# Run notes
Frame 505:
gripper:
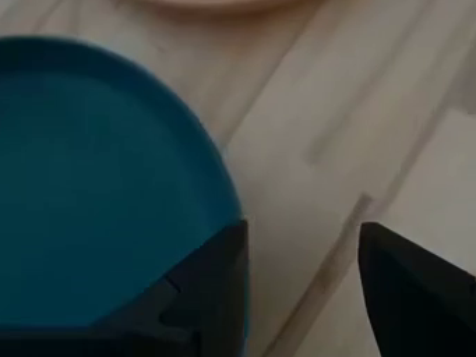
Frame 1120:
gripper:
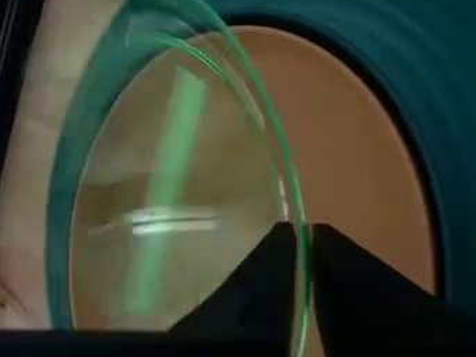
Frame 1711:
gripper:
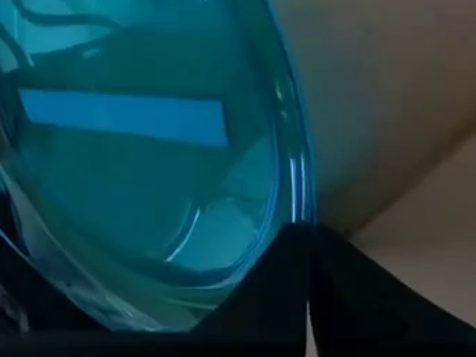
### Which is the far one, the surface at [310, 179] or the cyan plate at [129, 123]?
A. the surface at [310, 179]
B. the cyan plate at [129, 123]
B. the cyan plate at [129, 123]

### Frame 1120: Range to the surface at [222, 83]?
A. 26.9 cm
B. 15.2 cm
B. 15.2 cm

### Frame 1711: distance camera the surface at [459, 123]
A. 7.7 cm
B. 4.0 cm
A. 7.7 cm

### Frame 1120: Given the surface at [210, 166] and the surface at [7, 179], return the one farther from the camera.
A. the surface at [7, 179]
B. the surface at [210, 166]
A. the surface at [7, 179]

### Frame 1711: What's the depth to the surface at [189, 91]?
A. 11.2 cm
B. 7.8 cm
A. 11.2 cm

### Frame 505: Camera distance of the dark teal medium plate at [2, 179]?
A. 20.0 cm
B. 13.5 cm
A. 20.0 cm

